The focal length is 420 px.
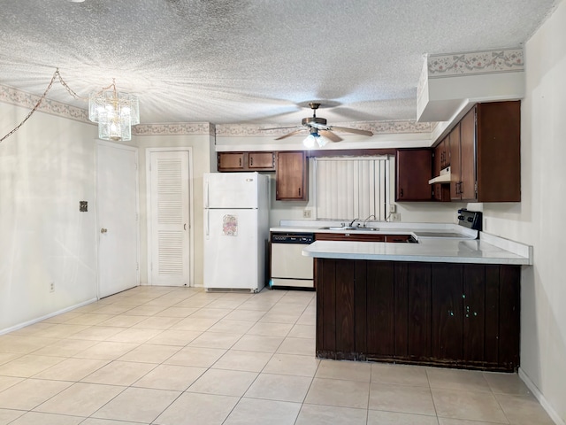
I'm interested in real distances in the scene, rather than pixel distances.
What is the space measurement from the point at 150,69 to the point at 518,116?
2.86m

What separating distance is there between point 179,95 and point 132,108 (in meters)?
0.82

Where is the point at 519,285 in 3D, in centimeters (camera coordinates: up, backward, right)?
(-52, -297, 169)

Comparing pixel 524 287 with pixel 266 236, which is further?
pixel 266 236

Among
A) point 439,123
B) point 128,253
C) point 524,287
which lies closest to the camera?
point 524,287

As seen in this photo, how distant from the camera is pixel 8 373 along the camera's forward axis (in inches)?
120

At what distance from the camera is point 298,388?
2.78m

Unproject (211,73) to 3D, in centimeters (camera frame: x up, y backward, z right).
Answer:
(120, -361, -62)

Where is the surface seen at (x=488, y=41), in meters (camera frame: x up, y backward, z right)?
(1.18, -2.86, 1.41)

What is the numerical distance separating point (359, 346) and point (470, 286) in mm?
947

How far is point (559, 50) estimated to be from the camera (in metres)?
2.32

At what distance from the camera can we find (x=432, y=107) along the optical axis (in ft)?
11.0

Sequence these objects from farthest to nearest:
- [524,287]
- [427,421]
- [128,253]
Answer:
1. [128,253]
2. [524,287]
3. [427,421]

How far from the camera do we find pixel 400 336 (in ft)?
10.4

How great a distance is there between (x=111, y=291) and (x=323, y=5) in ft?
15.2

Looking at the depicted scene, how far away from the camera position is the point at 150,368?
122 inches

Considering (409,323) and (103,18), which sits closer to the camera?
(103,18)

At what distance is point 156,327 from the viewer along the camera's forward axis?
4.16 meters

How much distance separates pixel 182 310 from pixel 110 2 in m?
3.39

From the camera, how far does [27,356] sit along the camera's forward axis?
3387 millimetres

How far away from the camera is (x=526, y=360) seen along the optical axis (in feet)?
9.31

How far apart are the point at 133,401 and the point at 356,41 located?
2806 mm
